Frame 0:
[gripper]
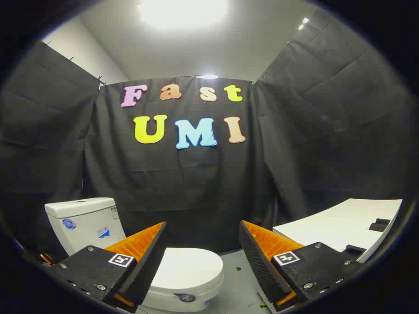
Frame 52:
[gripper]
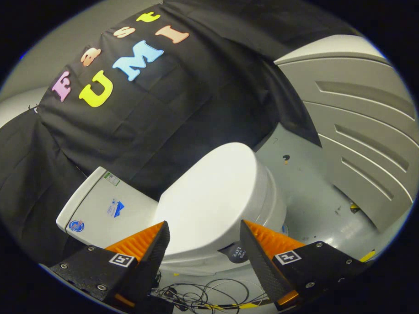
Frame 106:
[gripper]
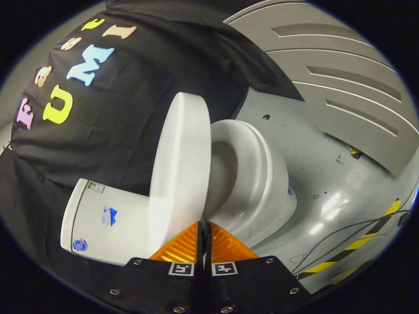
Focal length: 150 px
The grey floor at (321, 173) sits 0.5 m from the camera.
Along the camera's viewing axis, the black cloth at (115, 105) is 0.8 m out.
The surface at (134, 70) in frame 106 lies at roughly 0.8 m from the camera.
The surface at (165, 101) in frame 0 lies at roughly 1.5 m from the camera.
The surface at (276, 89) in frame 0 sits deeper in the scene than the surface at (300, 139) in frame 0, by 0.3 m.
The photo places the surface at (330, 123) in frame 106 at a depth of 0.4 m.
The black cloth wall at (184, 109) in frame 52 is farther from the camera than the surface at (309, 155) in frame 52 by 0.3 m.
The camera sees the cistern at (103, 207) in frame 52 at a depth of 0.4 m.
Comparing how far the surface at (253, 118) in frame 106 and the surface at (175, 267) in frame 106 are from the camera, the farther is the surface at (253, 118) in frame 106.
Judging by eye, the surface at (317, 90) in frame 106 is 0.3 m from the camera.
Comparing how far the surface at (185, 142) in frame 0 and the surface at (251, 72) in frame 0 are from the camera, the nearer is the surface at (185, 142) in frame 0.
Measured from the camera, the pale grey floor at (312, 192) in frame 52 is 0.6 m away.
